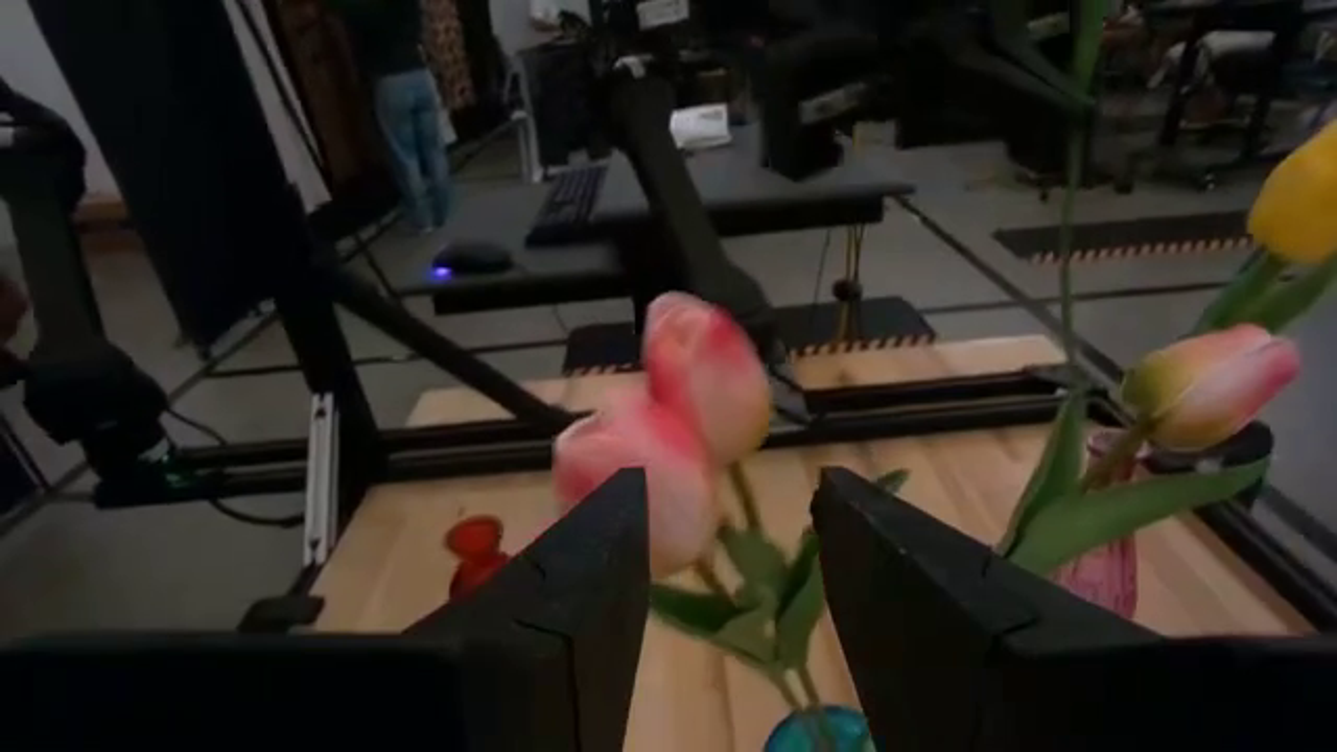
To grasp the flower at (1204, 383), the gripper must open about 3.0 centimetres.
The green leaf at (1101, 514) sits 21.6 centimetres from the camera.
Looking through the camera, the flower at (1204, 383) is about 19.8 centimetres away.
